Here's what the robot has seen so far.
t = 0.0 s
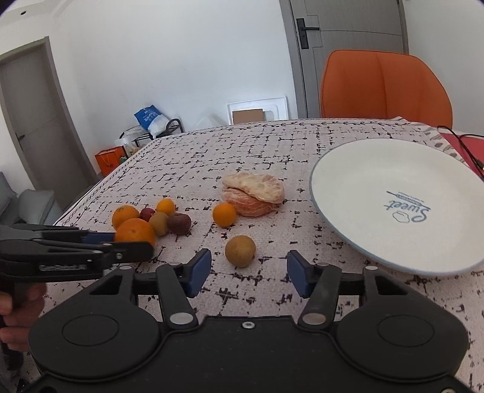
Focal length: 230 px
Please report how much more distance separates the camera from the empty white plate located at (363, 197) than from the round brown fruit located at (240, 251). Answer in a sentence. From the camera, the empty white plate located at (363, 197) is more distant than the round brown fruit located at (240, 251) by 0.038 meters.
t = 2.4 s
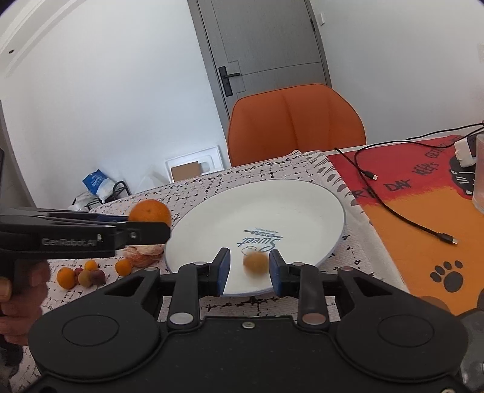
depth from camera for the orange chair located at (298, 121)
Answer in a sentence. The camera is separated from the orange chair located at (298, 121) by 0.759 meters.
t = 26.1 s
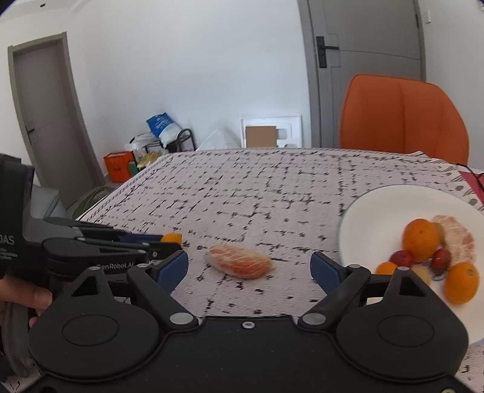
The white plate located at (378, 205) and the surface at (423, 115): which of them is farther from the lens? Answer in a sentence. Of the two, the white plate located at (378, 205) and the surface at (423, 115), the farther is the surface at (423, 115).
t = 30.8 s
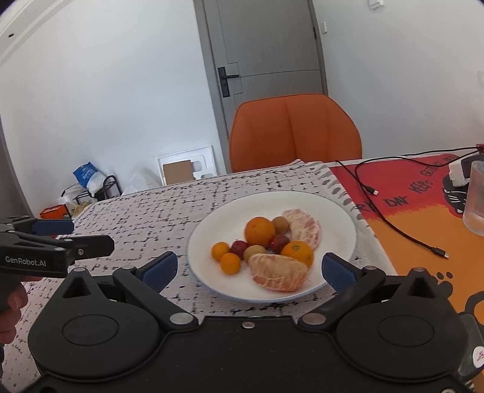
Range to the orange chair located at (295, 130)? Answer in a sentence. The distance between the lens and the orange chair located at (295, 130) is 0.791 meters.
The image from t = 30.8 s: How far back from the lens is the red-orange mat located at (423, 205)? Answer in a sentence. Looking through the camera, the red-orange mat located at (423, 205) is about 0.312 meters away.
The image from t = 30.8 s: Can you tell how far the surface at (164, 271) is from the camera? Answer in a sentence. The distance between the lens and the surface at (164, 271) is 0.109 meters.
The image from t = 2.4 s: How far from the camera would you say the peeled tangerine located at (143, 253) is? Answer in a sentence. From the lens, the peeled tangerine located at (143, 253) is about 0.270 meters away.
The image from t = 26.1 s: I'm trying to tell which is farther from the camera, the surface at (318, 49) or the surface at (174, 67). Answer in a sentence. Given the surface at (318, 49) and the surface at (174, 67), the farther one from the lens is the surface at (174, 67).
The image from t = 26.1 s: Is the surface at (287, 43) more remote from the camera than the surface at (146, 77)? Nope.
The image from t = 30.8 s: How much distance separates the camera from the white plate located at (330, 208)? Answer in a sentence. Measured from the camera, the white plate located at (330, 208) is 0.296 meters away.
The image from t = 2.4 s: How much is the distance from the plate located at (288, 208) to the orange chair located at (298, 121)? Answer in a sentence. The plate located at (288, 208) and the orange chair located at (298, 121) are 0.558 meters apart.
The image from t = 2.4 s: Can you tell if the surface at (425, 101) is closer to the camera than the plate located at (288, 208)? Nope.
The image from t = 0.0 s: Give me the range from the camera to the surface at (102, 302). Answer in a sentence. From where the picture was taken, the surface at (102, 302) is about 0.055 meters away.
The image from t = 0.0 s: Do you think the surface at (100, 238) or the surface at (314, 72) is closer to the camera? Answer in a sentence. Of the surface at (100, 238) and the surface at (314, 72), nearest the camera position is the surface at (100, 238).
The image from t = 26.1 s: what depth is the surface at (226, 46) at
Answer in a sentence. The estimated depth of the surface at (226, 46) from the camera is 1.402 meters.
